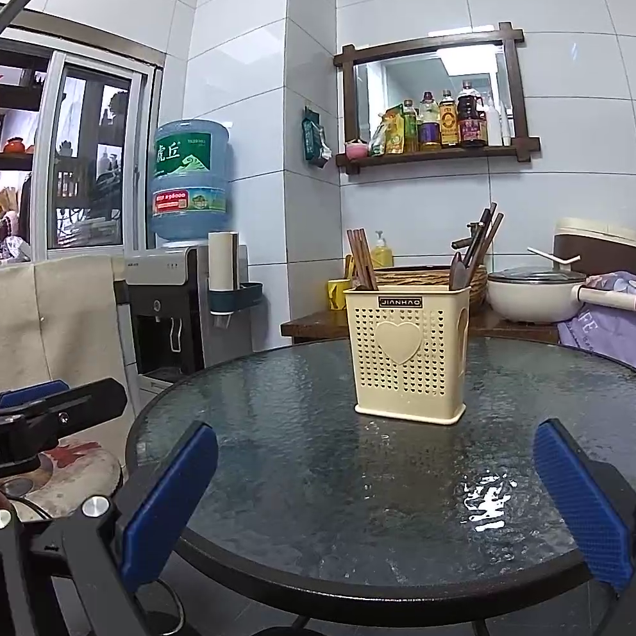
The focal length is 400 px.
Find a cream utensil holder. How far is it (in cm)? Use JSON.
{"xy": [407, 332], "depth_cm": 44.2}
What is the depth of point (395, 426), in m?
0.45
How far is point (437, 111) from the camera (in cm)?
129.6
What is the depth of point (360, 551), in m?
0.24
